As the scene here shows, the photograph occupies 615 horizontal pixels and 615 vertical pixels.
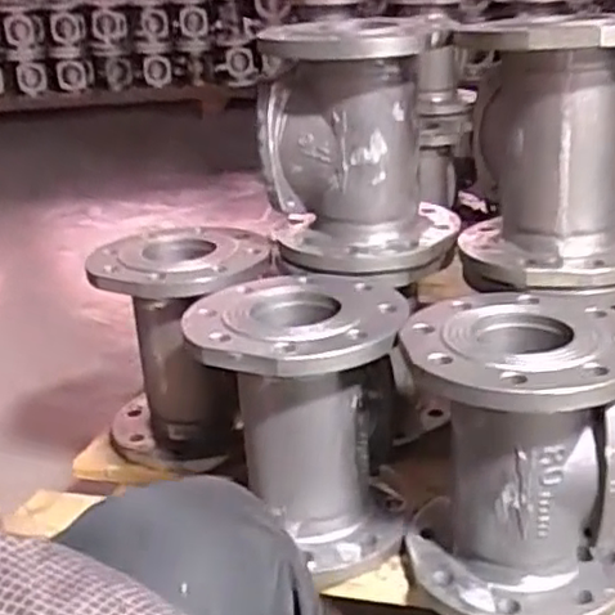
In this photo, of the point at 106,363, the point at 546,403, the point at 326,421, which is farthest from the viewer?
the point at 106,363

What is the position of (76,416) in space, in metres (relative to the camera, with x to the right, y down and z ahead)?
(-0.384, 0.181, 1.425)

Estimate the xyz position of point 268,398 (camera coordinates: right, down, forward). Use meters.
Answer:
(-0.034, 0.079, 0.728)

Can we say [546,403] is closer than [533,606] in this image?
Yes

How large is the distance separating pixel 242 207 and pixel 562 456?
187.4 cm

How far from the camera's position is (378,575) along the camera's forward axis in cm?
73.7

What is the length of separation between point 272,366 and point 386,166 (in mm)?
269

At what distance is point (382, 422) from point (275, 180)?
297 mm

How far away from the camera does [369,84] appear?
78.0cm

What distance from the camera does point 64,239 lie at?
7.949 ft

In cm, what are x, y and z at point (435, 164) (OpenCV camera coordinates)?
(22.4, -25.1, 145.4)

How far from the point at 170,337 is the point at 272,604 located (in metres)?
0.60

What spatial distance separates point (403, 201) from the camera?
851 millimetres

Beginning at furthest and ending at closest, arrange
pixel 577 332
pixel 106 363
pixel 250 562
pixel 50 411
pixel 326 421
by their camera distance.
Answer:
1. pixel 106 363
2. pixel 50 411
3. pixel 326 421
4. pixel 577 332
5. pixel 250 562

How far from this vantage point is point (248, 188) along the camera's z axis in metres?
2.47

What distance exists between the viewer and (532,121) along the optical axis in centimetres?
75.3

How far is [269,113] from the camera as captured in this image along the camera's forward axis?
2.644 ft

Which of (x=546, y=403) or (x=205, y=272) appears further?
(x=205, y=272)

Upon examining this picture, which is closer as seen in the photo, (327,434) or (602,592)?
(602,592)

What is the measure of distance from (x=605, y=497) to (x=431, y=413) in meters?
0.32

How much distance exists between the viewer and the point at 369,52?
730 millimetres

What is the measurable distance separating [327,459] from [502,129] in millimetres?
368

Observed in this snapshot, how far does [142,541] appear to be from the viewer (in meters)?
0.34
